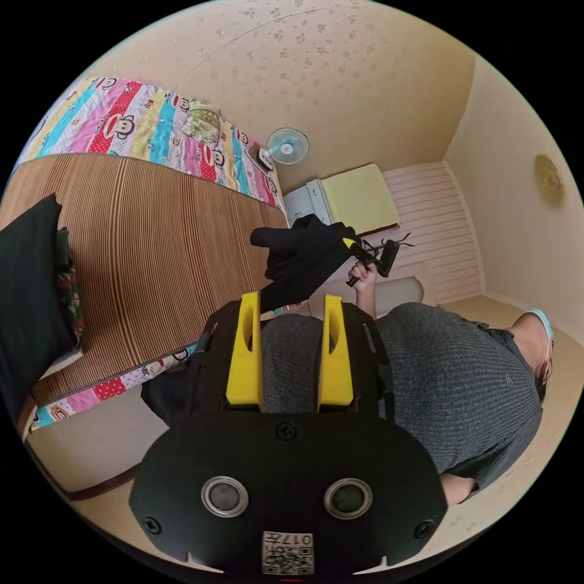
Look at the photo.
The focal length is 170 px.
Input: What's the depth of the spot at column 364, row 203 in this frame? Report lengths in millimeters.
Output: Approximately 1985 mm.
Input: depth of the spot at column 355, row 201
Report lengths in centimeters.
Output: Approximately 202.0 cm.
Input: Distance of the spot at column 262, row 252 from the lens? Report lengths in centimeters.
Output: Approximately 101.1 cm.
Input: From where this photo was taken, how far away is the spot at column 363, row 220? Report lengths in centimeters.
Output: Approximately 204.5 cm.
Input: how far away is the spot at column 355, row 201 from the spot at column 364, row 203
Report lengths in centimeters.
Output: Approximately 12.8 cm.
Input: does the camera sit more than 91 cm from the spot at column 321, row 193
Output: Yes.
